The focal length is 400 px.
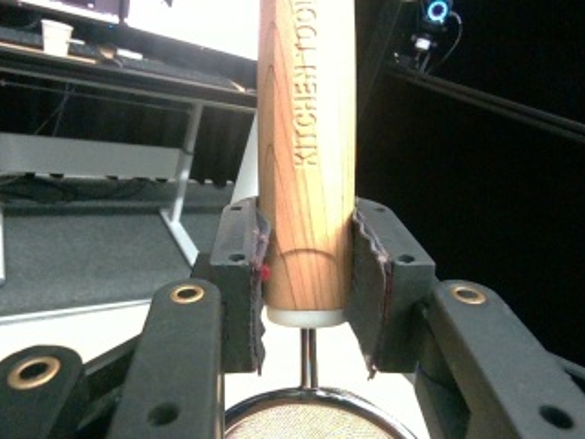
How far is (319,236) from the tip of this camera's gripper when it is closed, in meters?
0.015

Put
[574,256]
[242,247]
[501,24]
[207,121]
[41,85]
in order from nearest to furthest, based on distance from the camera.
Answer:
[242,247] → [574,256] → [501,24] → [41,85] → [207,121]

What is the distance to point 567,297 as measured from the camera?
1.034m

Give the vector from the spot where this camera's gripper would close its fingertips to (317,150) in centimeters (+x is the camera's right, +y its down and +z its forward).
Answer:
(0.3, -1.9, -1.5)

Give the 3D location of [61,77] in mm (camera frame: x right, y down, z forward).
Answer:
(-544, -334, 895)

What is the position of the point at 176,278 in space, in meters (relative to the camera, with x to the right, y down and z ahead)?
(-0.452, 0.231, 1.516)

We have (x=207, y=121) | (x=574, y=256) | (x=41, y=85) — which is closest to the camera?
(x=574, y=256)

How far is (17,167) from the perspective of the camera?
1.376 meters

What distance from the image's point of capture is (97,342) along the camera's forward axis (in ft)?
1.481

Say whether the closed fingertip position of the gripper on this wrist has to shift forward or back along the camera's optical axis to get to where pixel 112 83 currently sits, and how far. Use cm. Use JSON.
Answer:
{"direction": "forward", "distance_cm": 83.1}

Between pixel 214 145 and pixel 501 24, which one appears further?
pixel 214 145

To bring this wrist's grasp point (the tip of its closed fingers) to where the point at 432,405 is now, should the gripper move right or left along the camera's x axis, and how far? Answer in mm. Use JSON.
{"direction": "right", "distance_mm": 22}

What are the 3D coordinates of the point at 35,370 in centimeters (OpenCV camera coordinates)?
(-3.8, 2.2, 5.6)

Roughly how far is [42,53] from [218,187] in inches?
60.03

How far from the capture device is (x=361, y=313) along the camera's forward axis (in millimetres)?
93

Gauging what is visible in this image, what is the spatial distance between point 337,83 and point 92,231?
5.709ft

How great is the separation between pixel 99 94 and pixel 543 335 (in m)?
1.720

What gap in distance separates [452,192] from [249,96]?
691mm

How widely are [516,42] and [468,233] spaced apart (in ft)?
1.826

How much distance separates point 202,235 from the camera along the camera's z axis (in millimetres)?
1850

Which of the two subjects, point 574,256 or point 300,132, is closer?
point 300,132

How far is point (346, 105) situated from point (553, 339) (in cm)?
120.8

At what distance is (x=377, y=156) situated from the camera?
4.900 ft

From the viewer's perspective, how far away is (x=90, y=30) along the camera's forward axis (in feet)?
4.338

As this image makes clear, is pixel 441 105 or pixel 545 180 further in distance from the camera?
pixel 441 105

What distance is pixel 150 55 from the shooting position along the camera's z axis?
1.440 m

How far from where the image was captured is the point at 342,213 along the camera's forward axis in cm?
10.0
